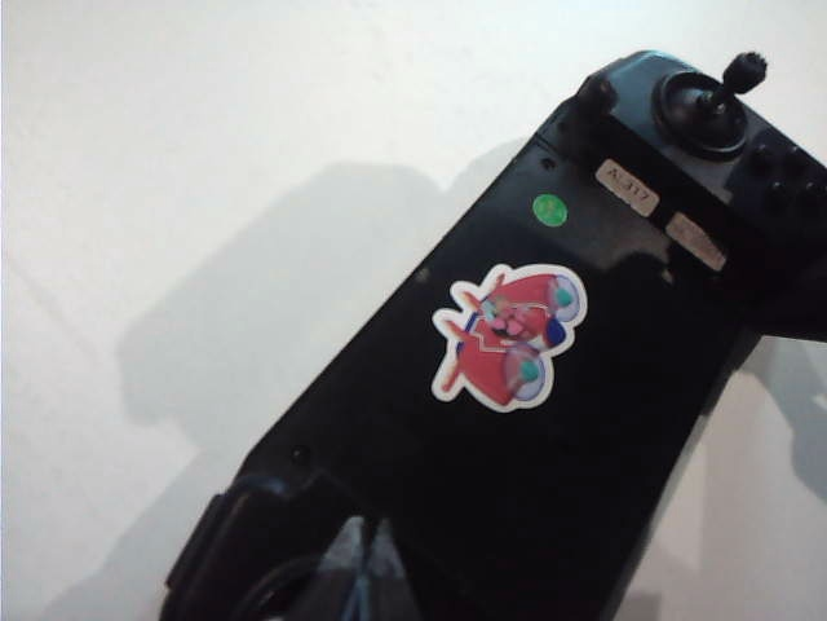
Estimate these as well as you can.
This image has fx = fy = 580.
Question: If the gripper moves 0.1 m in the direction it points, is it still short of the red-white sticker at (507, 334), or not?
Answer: no

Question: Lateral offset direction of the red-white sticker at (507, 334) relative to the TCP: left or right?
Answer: right

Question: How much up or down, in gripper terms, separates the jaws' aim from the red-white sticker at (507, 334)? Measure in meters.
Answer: 0.006 m up

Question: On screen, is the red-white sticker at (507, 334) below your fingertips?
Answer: no

